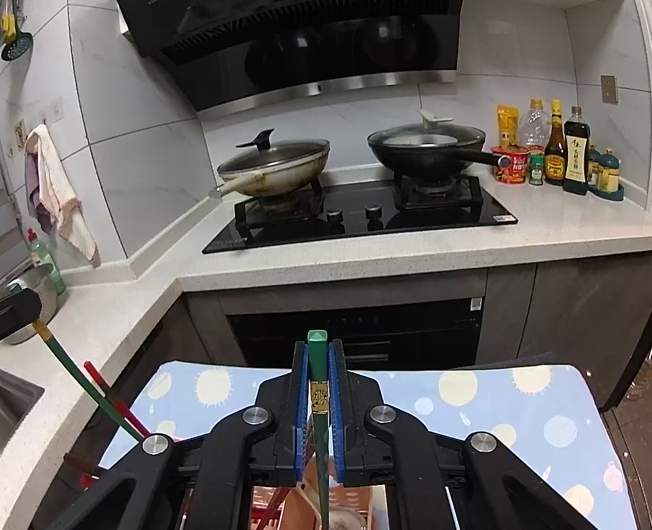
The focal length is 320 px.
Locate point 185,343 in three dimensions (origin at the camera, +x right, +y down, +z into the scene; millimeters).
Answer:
(-334, 187, 707)

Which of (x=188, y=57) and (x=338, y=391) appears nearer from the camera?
(x=338, y=391)

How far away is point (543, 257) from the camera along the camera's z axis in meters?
0.56

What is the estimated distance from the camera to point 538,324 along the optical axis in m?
0.65

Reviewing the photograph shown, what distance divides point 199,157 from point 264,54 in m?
0.44

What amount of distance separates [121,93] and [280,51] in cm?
47.3

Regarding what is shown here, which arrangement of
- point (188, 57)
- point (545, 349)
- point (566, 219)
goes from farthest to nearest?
1. point (188, 57)
2. point (545, 349)
3. point (566, 219)

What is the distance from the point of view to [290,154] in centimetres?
78.6

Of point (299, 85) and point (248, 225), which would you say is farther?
point (299, 85)

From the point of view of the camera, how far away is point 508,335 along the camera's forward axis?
0.68 m

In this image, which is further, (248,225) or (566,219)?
(248,225)

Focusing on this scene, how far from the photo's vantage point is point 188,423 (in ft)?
1.27

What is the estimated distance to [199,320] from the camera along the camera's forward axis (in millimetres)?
750

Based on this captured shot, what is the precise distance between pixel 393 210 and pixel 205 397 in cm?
60.2

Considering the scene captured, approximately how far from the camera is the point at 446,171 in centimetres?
74.5

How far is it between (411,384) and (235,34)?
0.95 m

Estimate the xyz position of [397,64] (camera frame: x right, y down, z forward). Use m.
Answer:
(0.222, -0.615, 0.837)

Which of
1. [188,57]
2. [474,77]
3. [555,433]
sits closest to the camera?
[555,433]

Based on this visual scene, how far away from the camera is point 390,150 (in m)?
0.73

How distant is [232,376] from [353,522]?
0.921 ft

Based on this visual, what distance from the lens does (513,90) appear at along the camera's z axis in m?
0.88

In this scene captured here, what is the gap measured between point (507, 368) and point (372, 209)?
0.46 m

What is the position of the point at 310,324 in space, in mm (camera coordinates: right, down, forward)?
(-34, 133, 720)
